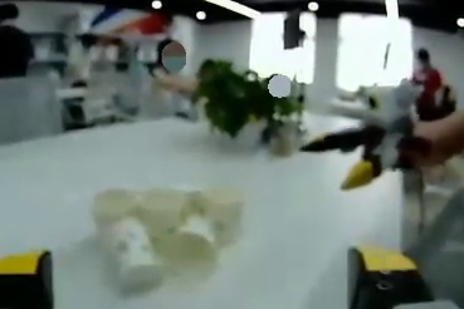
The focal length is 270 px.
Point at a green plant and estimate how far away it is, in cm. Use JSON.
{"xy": [237, 97], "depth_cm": 81.7}
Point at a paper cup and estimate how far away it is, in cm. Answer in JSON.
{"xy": [138, 270], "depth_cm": 28.6}
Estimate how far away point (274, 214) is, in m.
0.51
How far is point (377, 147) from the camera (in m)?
0.30
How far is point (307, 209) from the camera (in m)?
0.52
